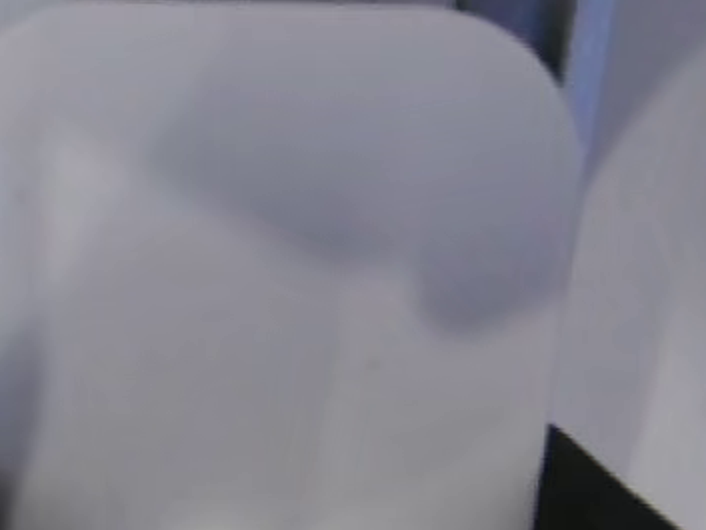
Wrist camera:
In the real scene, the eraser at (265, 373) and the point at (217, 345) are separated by 0.2 inches, point to point.
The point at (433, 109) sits 3.7 inches from the camera.
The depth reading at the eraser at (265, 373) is 3.9 inches.
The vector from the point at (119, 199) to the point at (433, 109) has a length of 1.2 inches.
